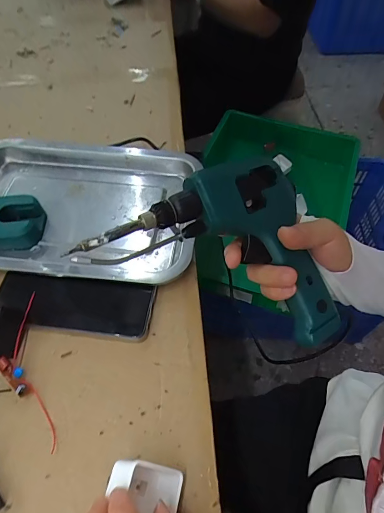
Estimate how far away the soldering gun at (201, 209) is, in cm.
28.0
